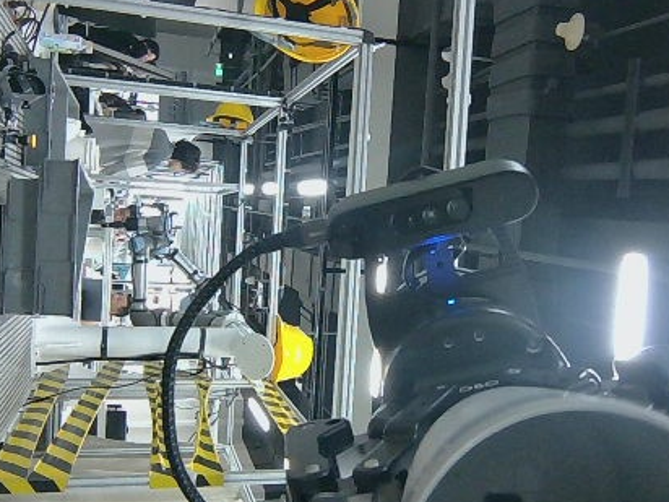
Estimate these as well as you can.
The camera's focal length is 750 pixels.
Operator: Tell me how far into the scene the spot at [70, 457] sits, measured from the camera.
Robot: 2.022 metres.
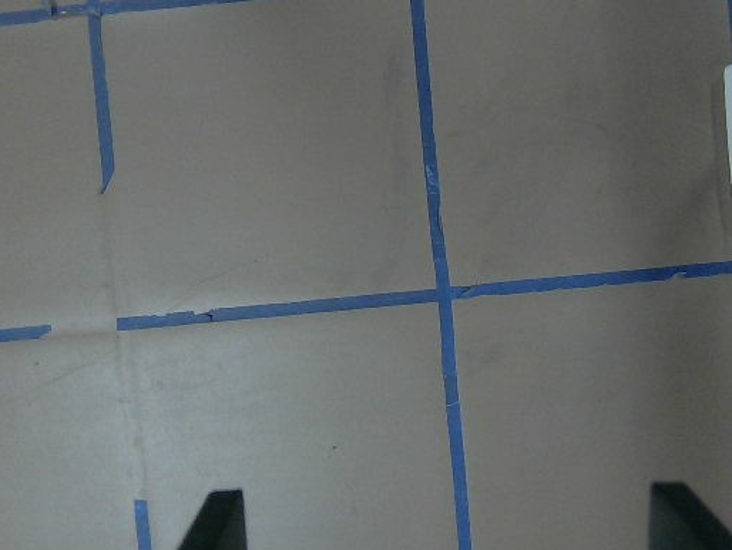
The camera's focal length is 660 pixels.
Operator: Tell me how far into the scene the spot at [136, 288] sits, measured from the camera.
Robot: 0.511 metres.
